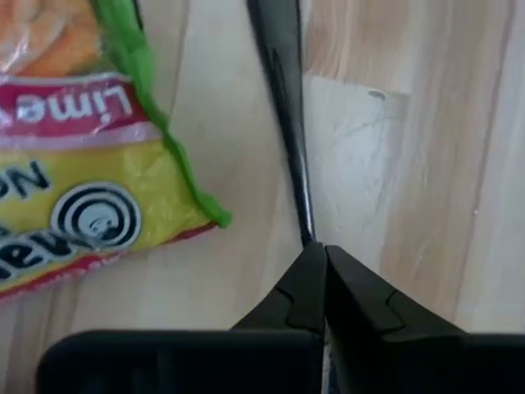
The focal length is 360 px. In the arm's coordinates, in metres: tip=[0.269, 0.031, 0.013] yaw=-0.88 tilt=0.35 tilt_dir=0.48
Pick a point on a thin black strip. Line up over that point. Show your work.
Thin black strip: pixel (305, 223)
Going straight down, the gripper lands at: (313, 244)
Gap right in the picture ≈ -0.002 m
Gap up in the picture ≈ 0.008 m
Picture right, in the arm's axes = (cos(yaw), sin(yaw)) = (cos(-0.88), sin(-0.88)) = (0.637, -0.771)
Picture up, in the arm's axes = (-sin(yaw), cos(yaw)) = (0.771, 0.637)
Move = gap right × picture right + gap up × picture up = -0.002 × (0.637, -0.771) + 0.008 × (0.771, 0.637) = (0.005, 0.007) m
New position = tip + move = (0.269, 0.031) + (0.005, 0.007) = (0.274, 0.038) m
Length of the move = √(0.005² + 0.007²) = 0.009 m
Lined up before moving (within 0.02 m)? 0.009 < 0.02, so yes
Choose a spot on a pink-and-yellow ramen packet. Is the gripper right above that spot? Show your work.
Pink-and-yellow ramen packet: pixel (41, 164)
Going straight down, the gripper lands at: (313, 244)
Gap right in the picture ≈ -0.079 m
Gap up in the picture ≈ 0.027 m
Picture right, in the arm's axes = (cos(yaw), sin(yaw)) = (cos(-0.88), sin(-0.88)) = (0.637, -0.771)
Picture up, in the arm's axes = (-sin(yaw), cos(yaw)) = (0.771, 0.637)
Move = gap right × picture right + gap up × picture up = -0.079 × (0.637, -0.771) + 0.027 × (0.771, 0.637) = (-0.030, 0.078) m
New position = tip + move = (0.269, 0.031) + (-0.030, 0.078) = (0.239, 0.109) m
Length of the move = √((-0.030)² + 0.078²) = 0.084 m
Lined up (within 0.02 m)? 0.084 ≥ 0.02, so no
